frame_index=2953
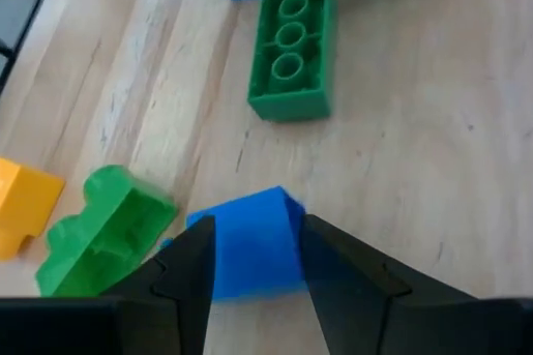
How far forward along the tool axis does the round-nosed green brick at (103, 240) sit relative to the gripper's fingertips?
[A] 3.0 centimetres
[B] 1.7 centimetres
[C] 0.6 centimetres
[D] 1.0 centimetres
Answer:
A
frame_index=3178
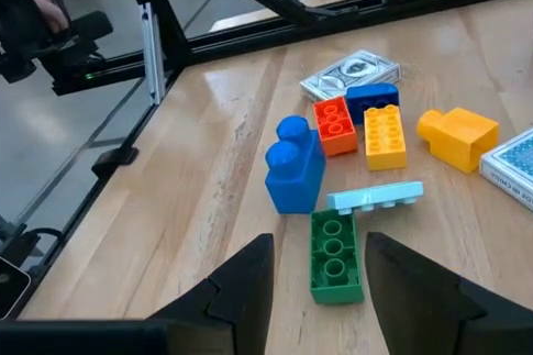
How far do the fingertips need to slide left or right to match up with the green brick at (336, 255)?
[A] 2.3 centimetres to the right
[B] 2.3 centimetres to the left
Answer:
A
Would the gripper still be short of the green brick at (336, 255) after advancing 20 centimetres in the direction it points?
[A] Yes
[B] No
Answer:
B
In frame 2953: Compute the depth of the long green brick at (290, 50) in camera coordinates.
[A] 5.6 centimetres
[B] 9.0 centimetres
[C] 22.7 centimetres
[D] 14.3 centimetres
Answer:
D
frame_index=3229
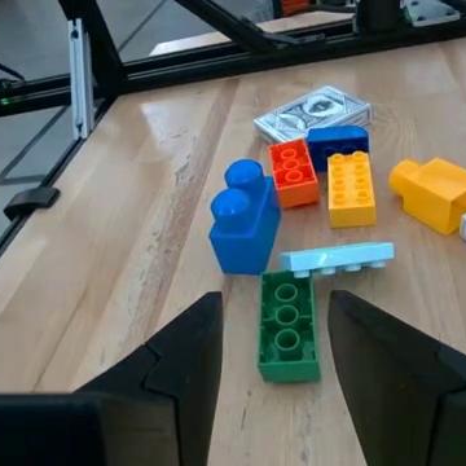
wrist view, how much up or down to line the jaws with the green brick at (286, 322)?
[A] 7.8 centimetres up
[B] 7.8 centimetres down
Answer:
B
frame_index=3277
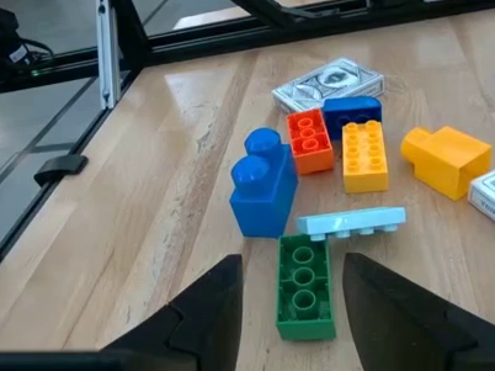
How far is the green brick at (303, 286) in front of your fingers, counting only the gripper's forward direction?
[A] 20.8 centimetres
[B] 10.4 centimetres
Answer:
B
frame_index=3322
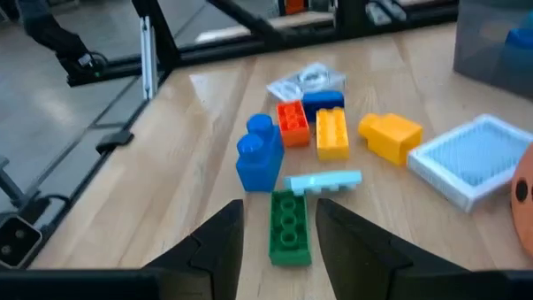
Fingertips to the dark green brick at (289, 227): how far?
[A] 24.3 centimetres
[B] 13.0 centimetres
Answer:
B
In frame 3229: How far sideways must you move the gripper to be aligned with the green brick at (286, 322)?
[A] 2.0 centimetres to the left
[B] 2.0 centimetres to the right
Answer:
B
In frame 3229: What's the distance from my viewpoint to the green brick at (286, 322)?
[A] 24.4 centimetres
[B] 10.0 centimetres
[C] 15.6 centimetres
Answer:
A
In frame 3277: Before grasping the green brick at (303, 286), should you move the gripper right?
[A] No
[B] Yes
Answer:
B
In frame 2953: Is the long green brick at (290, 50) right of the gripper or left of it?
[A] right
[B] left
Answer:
A
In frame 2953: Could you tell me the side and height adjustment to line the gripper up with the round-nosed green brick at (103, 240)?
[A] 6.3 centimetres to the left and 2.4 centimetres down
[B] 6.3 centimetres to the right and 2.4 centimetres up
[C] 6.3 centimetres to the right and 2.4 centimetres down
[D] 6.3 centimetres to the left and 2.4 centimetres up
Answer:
A
